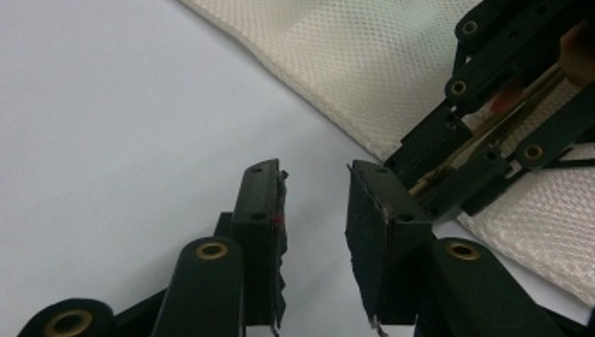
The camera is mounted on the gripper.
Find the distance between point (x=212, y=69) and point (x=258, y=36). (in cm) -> Roughly 3.4 centimeters
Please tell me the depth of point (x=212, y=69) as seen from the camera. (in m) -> Roughly 0.203 meters
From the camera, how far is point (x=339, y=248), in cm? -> Roughly 14.8 centimeters
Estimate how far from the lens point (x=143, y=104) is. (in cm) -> Roughly 18.0 centimeters
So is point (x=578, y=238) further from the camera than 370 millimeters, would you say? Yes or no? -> No
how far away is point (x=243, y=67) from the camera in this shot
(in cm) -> Roughly 20.8 centimeters
